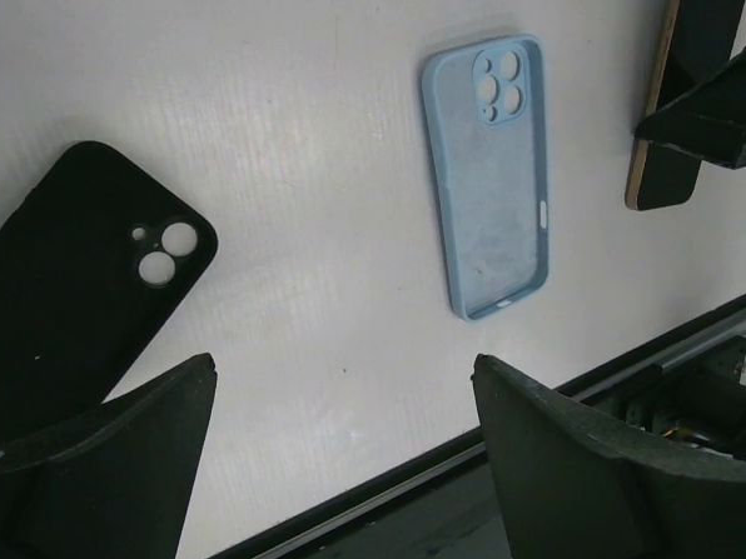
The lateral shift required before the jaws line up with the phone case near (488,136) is 87 mm right.
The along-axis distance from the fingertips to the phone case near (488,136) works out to 188 mm.
